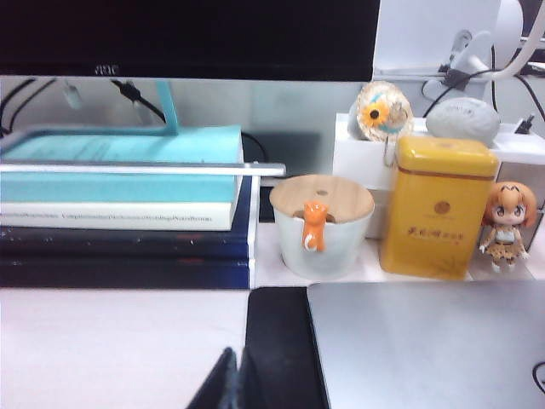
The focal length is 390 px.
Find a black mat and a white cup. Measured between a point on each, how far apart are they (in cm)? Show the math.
Black mat: at (277, 342), depth: about 31.3 cm
White cup: at (321, 227), depth: about 33.8 cm
Gap across the image: about 9.9 cm
Depth gap = 33.8 - 31.3 = 2.5 cm
Total distance = sqrt(gap across the image^2 + depth gap^2) = sqrt(9.9^2 + 2.5^2) = 10.2 cm
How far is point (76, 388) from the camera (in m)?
0.27
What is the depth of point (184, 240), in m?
0.37
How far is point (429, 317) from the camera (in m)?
0.31
